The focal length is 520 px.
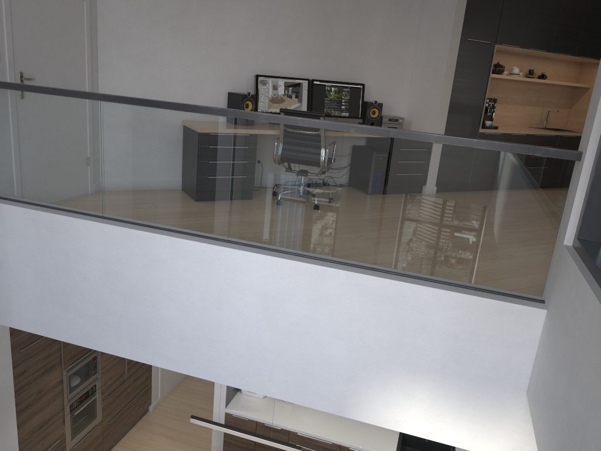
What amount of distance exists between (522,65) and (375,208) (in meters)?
5.66

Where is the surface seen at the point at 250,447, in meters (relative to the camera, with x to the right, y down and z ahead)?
(-0.58, 2.62, 6.14)

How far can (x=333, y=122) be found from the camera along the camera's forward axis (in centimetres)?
315

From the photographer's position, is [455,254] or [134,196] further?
[134,196]

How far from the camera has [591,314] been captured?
7.12 feet

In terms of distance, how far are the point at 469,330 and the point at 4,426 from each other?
4112mm

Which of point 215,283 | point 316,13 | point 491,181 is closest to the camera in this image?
point 491,181

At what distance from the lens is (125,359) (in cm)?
636

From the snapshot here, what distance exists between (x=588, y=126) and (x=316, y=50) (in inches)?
151

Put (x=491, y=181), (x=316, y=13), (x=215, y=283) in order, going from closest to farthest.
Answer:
(x=491, y=181) < (x=215, y=283) < (x=316, y=13)

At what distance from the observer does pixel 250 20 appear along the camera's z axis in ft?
18.2

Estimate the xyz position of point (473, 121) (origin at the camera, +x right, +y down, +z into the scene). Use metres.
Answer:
(2.22, -1.34, 6.70)

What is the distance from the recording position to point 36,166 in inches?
154

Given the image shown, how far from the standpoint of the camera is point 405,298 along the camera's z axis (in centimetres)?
321

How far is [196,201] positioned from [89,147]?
2.96ft

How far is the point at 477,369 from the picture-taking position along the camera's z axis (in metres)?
3.19

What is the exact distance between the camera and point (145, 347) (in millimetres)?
3909

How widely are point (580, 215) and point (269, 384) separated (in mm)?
2262

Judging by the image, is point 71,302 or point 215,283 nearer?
point 215,283

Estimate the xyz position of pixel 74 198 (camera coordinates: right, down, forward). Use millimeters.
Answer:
(-1681, -203, 3876)

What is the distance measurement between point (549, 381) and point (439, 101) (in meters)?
4.38

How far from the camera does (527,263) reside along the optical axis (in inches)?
120

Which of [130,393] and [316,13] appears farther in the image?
[130,393]
